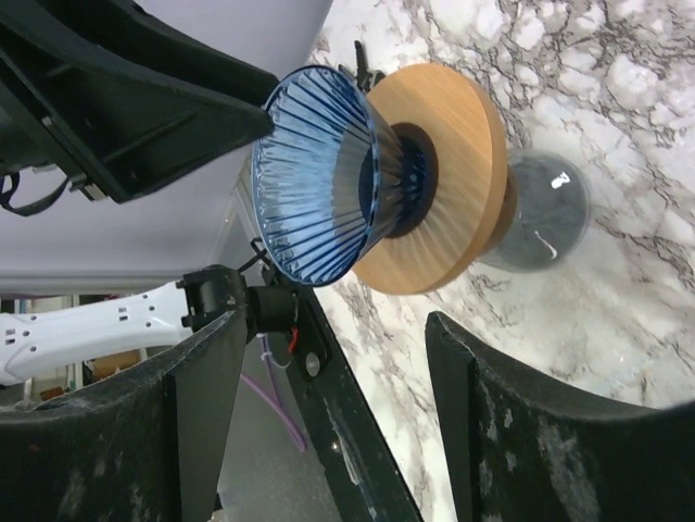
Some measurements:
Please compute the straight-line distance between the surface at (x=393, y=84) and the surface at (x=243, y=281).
About 356 mm
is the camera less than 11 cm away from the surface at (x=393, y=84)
No
